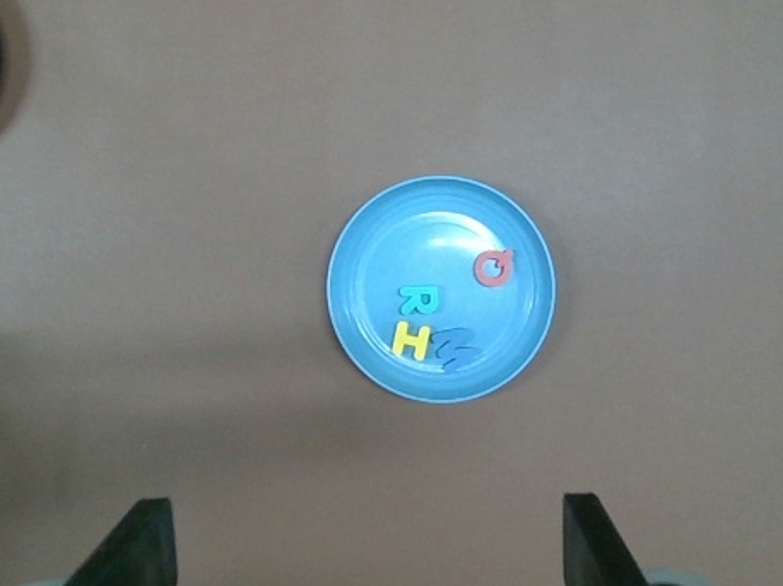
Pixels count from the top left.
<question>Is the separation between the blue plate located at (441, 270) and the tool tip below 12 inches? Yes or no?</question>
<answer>No</answer>
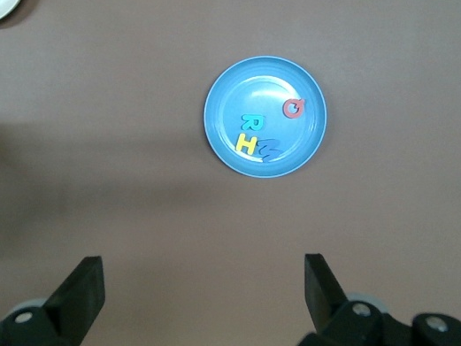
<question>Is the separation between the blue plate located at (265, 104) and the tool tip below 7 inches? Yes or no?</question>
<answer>No</answer>
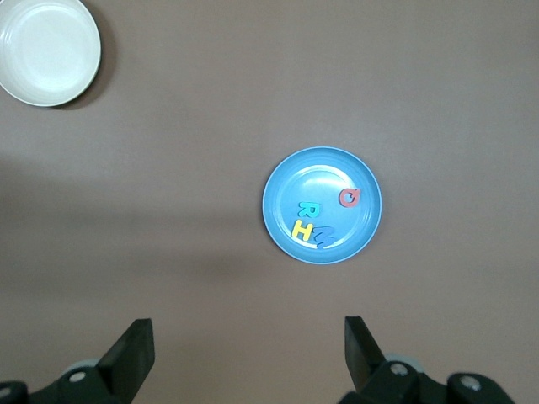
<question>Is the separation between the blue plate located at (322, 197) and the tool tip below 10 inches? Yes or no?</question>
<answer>No</answer>
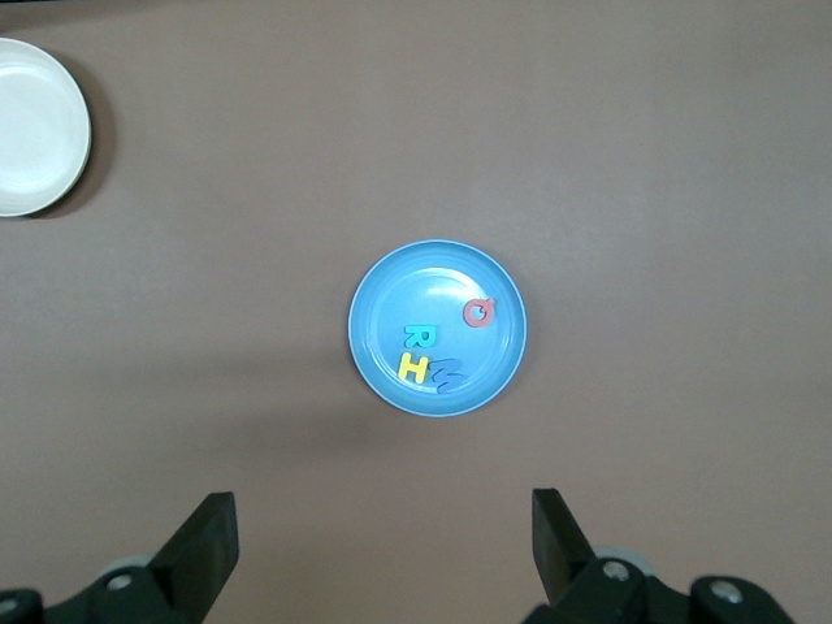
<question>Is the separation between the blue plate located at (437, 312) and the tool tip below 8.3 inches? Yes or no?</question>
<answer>No</answer>
